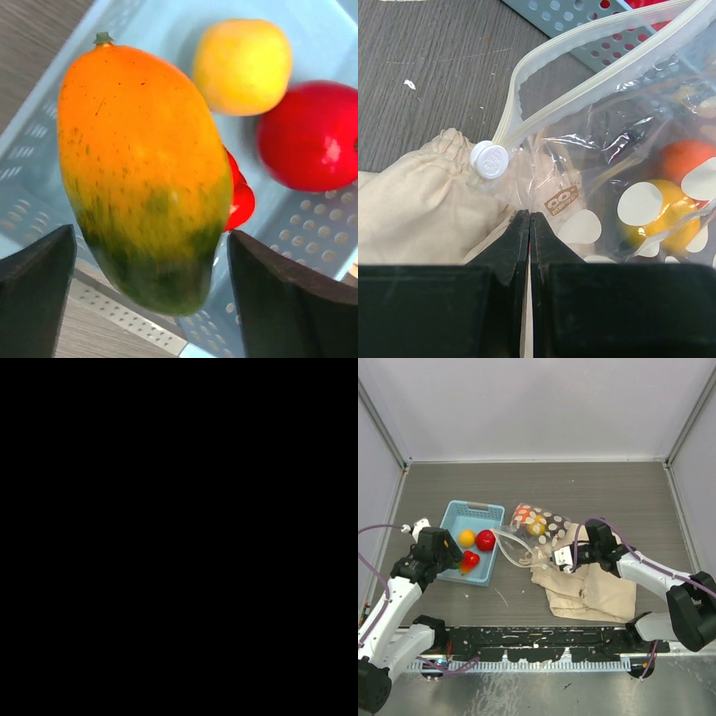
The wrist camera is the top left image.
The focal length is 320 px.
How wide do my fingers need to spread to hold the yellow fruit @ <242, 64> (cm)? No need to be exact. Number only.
6
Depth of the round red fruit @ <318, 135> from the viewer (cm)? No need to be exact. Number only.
20
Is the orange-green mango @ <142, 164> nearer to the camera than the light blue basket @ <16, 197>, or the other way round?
orange-green mango
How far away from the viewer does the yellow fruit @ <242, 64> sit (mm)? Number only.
189
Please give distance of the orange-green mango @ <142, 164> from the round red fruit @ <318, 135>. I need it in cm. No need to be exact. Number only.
14
